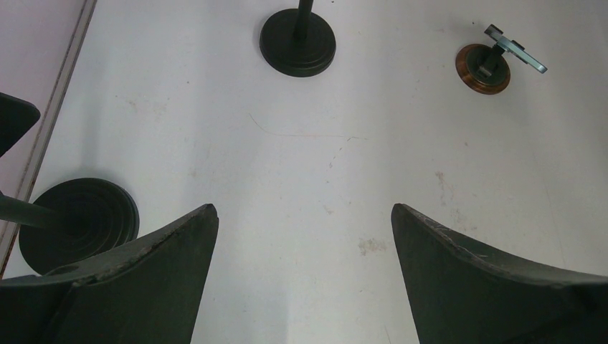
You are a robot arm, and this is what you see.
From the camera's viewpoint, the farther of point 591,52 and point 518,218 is point 591,52.
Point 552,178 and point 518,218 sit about 0.095 meters from each other.
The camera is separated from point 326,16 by 0.486 meters.
